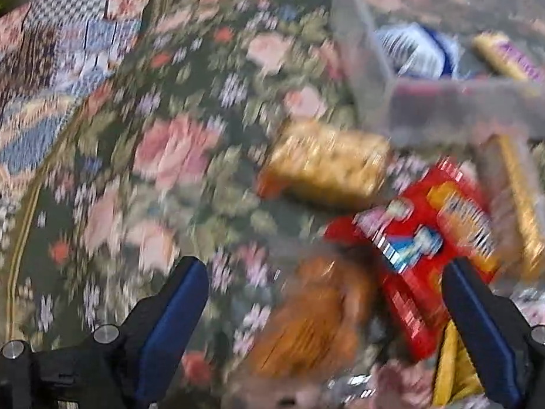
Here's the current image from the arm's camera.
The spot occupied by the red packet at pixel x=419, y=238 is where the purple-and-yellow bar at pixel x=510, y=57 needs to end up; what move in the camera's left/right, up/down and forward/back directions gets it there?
Left 134 millimeters / down 146 millimeters / back 132 millimeters
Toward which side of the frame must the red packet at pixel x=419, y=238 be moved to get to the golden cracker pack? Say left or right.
Left
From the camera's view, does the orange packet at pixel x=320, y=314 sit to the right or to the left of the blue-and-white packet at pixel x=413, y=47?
Left
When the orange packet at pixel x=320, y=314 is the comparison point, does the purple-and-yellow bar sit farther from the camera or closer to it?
Farther
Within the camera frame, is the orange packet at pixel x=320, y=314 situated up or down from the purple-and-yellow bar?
Down
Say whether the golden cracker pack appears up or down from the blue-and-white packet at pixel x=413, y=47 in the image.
Down
